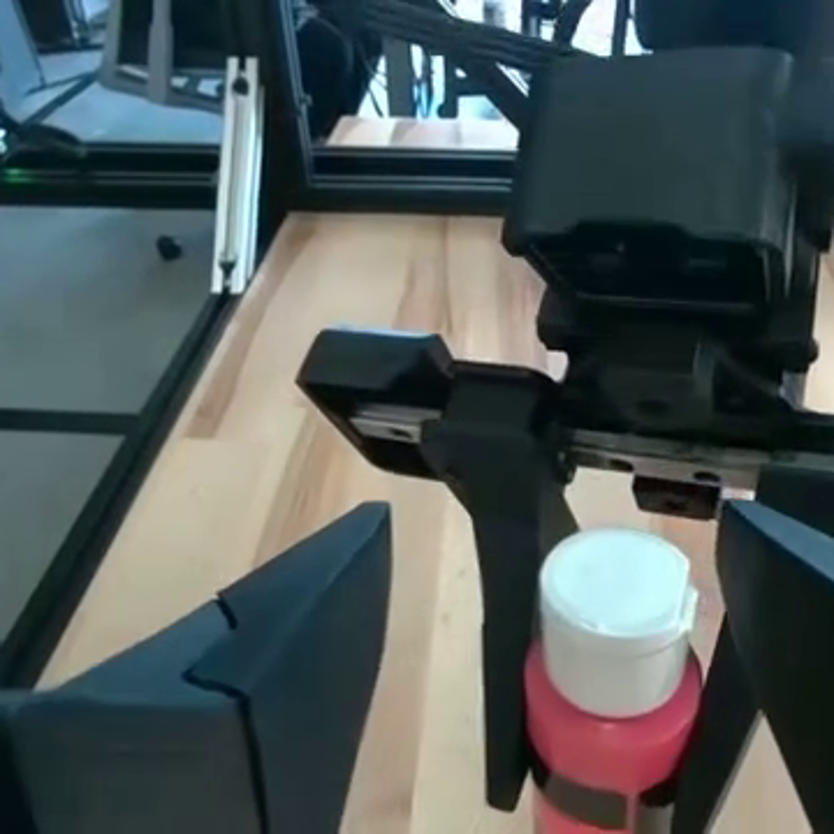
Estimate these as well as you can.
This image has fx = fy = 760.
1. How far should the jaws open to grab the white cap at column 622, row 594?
1.0 inches
